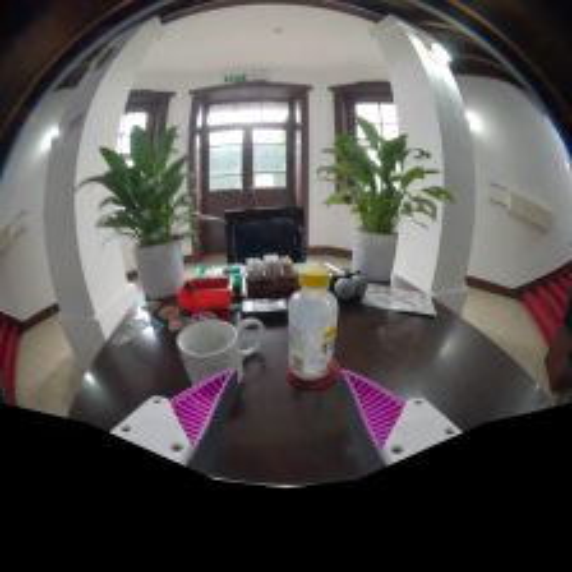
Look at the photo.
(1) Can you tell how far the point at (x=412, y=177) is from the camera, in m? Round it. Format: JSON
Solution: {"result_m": 0.55}
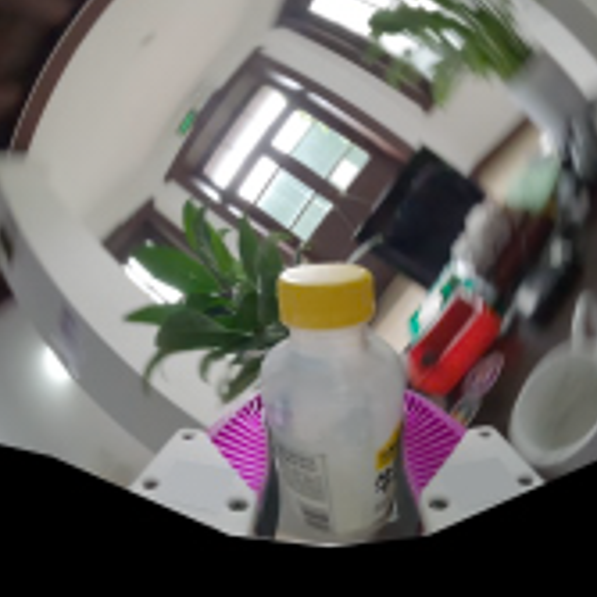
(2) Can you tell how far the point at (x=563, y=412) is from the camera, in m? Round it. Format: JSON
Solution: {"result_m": 0.18}
